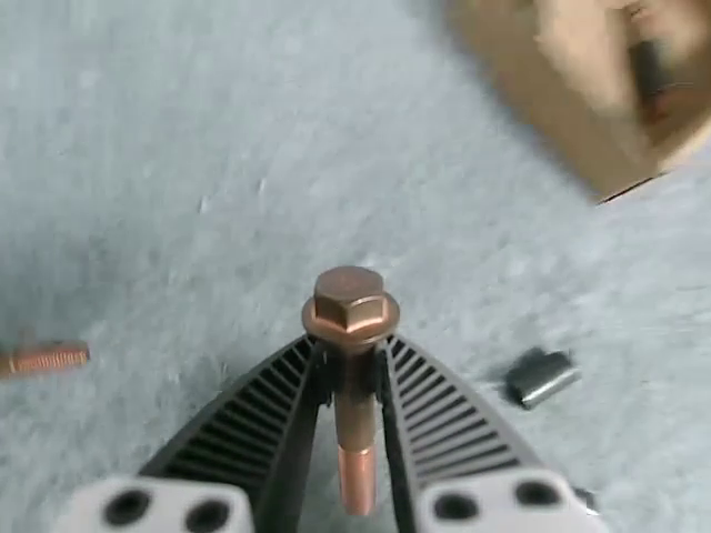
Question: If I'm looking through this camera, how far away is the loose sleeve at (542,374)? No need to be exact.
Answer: roughly 25 centimeters

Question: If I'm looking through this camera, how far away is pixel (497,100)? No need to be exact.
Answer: roughly 29 centimeters

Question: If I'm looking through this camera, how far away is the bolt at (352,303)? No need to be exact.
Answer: roughly 11 centimeters

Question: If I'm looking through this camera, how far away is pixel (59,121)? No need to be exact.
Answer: roughly 24 centimeters

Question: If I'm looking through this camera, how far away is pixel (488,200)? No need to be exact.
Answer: roughly 28 centimeters

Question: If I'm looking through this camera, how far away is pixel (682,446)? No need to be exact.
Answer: roughly 28 centimeters

